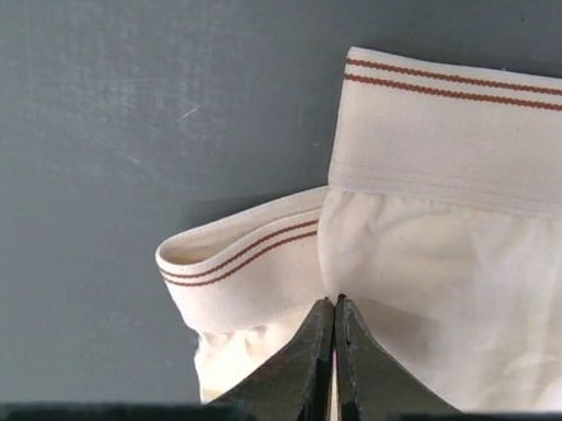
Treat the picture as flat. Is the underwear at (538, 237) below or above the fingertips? above
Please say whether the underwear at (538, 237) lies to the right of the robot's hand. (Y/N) Y
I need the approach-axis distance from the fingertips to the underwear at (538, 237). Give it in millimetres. 13mm
